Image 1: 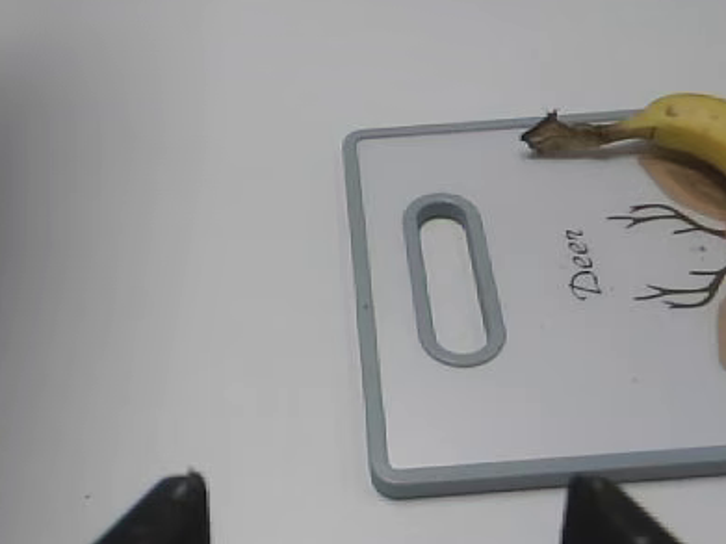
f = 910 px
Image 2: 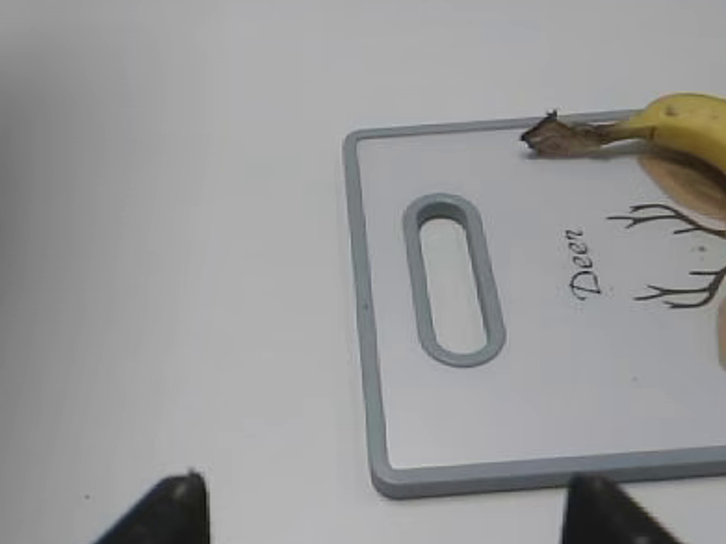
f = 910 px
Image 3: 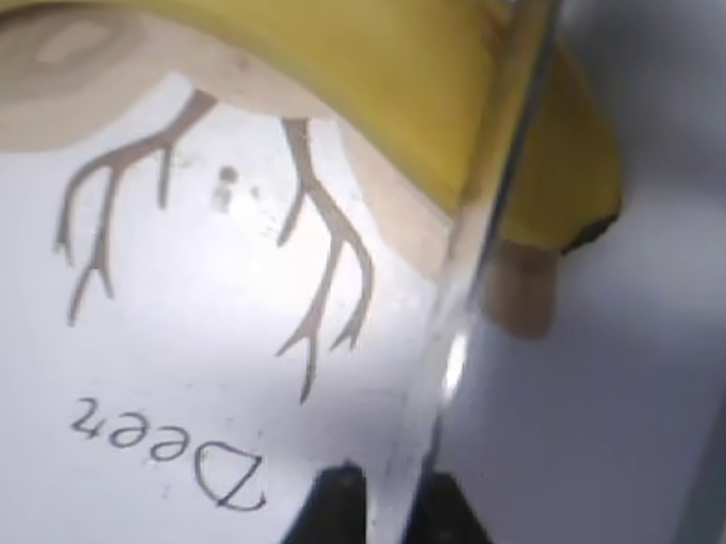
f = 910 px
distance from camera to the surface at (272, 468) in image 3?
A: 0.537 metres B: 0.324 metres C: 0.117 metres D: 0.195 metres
D: 0.195 metres
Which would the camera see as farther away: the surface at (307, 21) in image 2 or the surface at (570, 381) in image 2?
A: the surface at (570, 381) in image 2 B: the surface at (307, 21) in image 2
B: the surface at (307, 21) in image 2
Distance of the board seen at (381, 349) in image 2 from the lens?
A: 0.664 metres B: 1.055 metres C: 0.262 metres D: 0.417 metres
D: 0.417 metres
